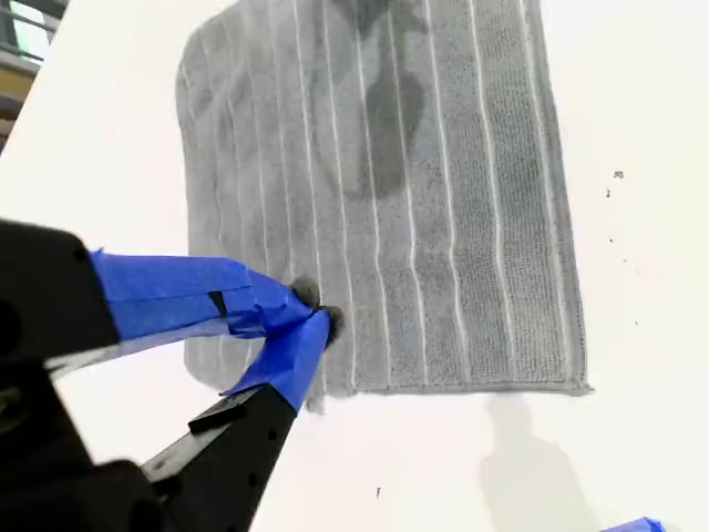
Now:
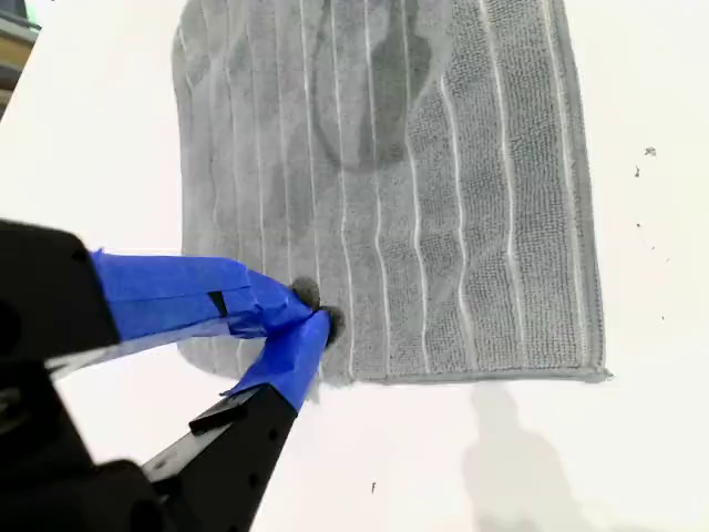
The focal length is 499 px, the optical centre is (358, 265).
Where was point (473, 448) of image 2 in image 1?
[469, 455]
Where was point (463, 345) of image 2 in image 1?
[459, 359]
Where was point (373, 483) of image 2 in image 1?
[378, 488]
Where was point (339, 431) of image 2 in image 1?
[343, 440]
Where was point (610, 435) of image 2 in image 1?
[593, 442]
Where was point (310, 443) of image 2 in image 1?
[316, 451]
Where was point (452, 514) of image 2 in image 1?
[450, 517]
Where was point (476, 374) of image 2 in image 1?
[471, 386]
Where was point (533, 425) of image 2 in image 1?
[523, 433]
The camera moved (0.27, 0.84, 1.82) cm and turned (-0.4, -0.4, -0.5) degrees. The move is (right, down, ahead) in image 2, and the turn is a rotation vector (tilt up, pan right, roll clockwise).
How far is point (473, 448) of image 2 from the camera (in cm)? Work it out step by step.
Same point in image 1: (469, 455)
Lens distortion: small
Without the rotation = (469, 455) rotated by (0.4, 0.4, 0.5) degrees = (471, 452)
Parallax in y = 452 - 448 = 4 px, too small to triangulate
Depth: about 22.3 cm
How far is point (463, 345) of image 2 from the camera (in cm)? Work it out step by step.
Same point in image 1: (459, 359)
Lens distortion: small
Without the rotation = (459, 359) rotated by (0.4, 0.4, 0.5) degrees = (462, 356)
Parallax in y = 356 - 345 = 11 px
Pixels from centre = 356 - 265 = 91 px
Depth = (focal length * move down - pixels from centre * move ahead) / parallax = (499 * 0.84 - 91 * 1.82) / 11 = (419.16 - 165.62) / 11 = 253.54 / 11 = 23.0 cm
